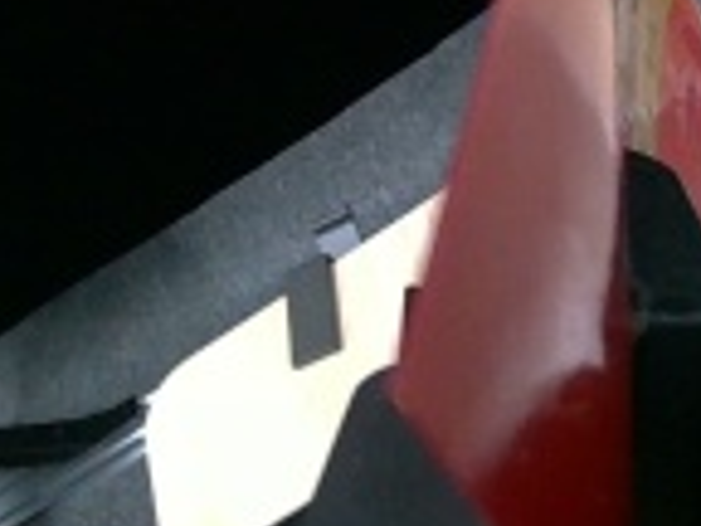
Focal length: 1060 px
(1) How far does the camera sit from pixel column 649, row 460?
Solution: 8 centimeters
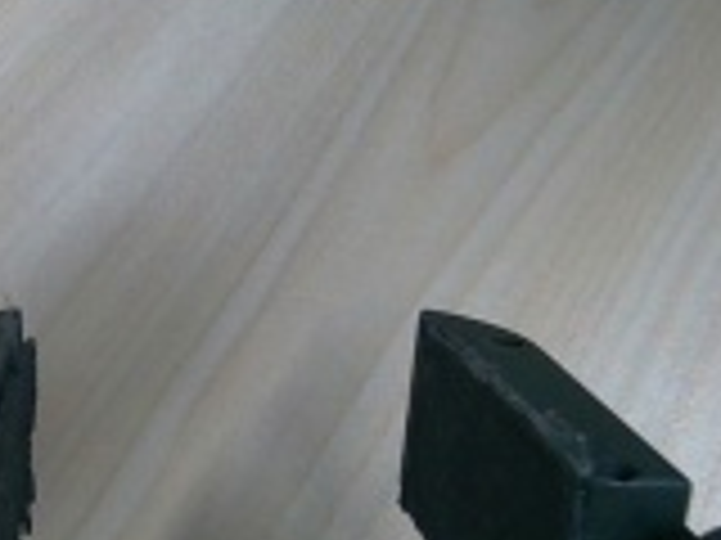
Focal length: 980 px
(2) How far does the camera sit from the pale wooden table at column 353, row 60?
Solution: 18 centimeters
